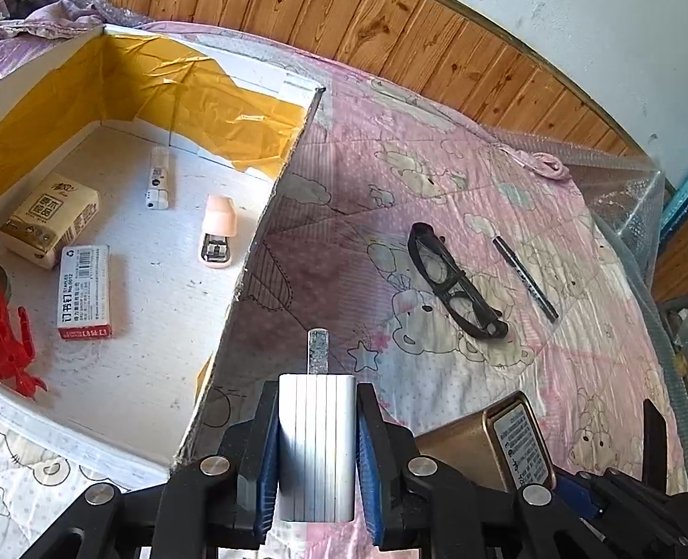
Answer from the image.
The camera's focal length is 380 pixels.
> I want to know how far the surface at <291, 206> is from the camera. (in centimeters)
37 cm
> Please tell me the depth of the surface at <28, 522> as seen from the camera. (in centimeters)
13 cm
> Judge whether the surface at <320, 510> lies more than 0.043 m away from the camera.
yes
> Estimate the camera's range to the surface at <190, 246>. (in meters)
0.29 m
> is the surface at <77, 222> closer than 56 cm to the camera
yes
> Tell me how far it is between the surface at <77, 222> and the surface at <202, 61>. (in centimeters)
17 cm
